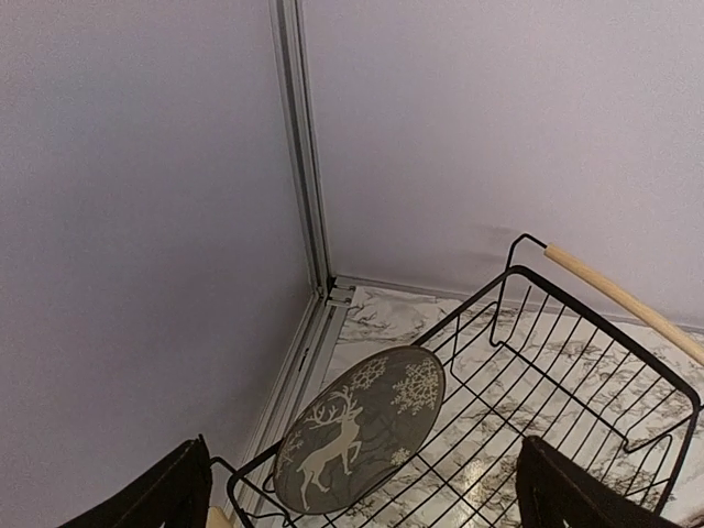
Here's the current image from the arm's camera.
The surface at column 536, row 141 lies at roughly 41.7 centimetres from the camera.
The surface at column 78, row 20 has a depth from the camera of 13.8 centimetres.
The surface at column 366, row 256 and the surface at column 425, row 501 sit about 39.5 centimetres from each other.
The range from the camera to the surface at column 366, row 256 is 63.1 centimetres.
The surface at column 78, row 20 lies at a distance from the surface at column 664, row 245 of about 72.5 centimetres.
